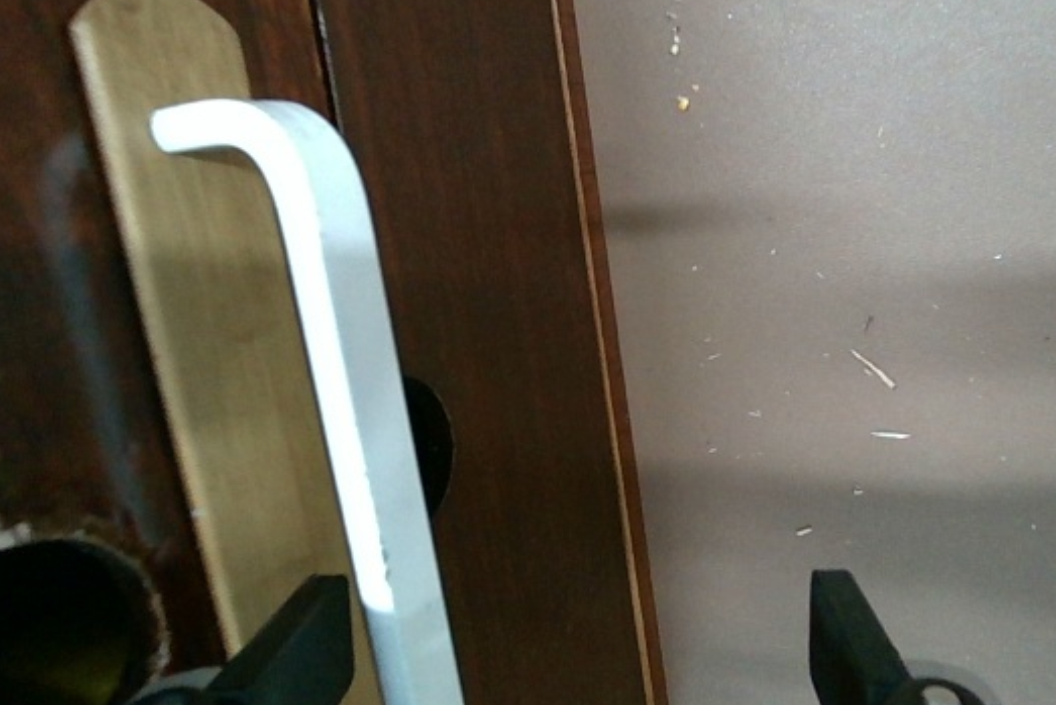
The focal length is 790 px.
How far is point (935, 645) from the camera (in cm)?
25.8
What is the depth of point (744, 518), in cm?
27.8
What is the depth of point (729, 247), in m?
0.257
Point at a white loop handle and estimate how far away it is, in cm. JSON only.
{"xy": [356, 400], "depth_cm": 12.7}
